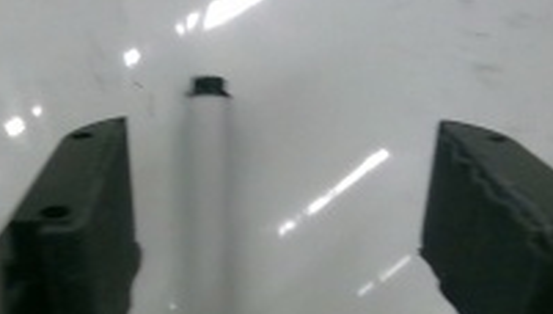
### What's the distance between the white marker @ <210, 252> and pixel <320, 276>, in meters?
0.03

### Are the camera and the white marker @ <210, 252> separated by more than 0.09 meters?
yes

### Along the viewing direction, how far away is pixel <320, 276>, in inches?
6

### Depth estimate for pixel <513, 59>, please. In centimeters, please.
18

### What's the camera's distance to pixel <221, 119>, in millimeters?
147

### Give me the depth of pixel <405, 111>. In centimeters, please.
17

